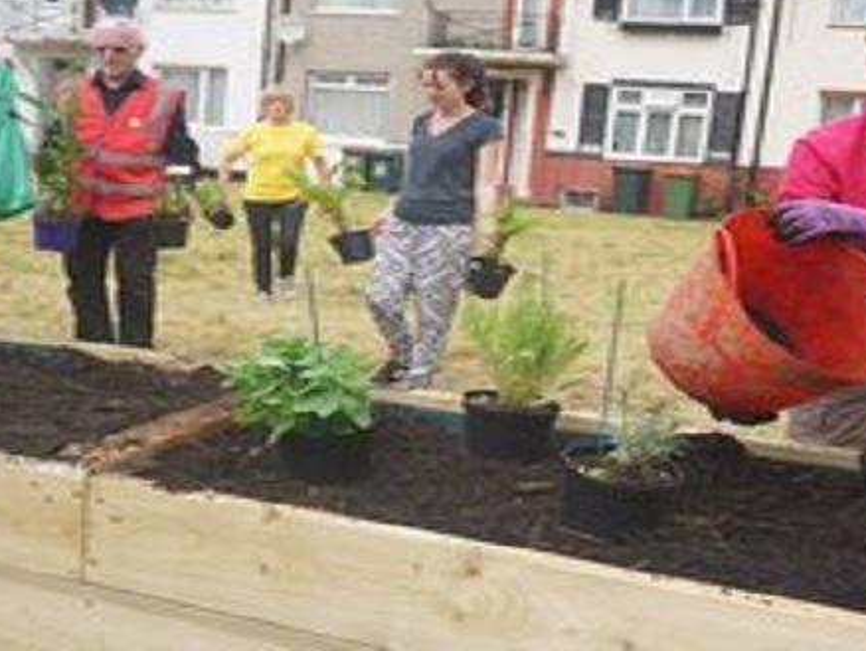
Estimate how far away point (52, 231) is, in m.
4.812
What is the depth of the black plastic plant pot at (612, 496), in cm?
192.4
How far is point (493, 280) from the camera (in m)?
5.223
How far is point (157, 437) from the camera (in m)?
2.271
